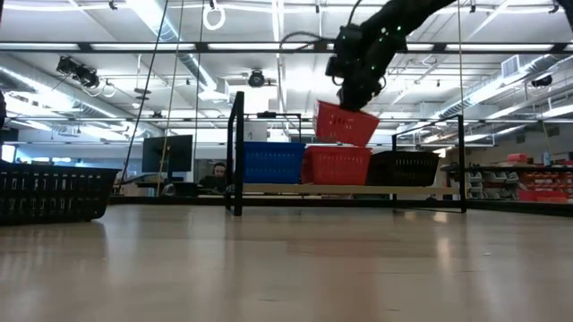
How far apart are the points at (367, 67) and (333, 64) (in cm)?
6.8
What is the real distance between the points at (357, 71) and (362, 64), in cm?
8.1
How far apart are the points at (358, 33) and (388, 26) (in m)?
0.060
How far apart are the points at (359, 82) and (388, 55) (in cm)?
12.2
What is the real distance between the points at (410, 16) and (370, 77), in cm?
16.3
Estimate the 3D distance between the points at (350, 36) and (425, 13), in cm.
14.7
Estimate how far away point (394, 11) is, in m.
0.562
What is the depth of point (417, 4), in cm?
55.0
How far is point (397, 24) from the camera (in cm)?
57.7
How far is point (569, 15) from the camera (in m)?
0.442
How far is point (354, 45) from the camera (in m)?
0.623
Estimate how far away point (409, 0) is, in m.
0.556
